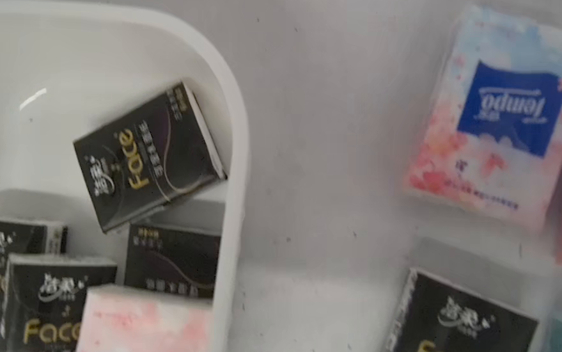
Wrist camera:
<question>the depth at the point at (548,163)?
(a) 36.3 centimetres (b) 17.1 centimetres</question>
<answer>b</answer>
<question>depth from camera for the point at (386,195)
(a) 20.6 centimetres (b) 13.1 centimetres</question>
<answer>a</answer>
<question>Depth to the point at (447,308), please.
(a) 34.1 centimetres (b) 18.0 centimetres</question>
<answer>b</answer>
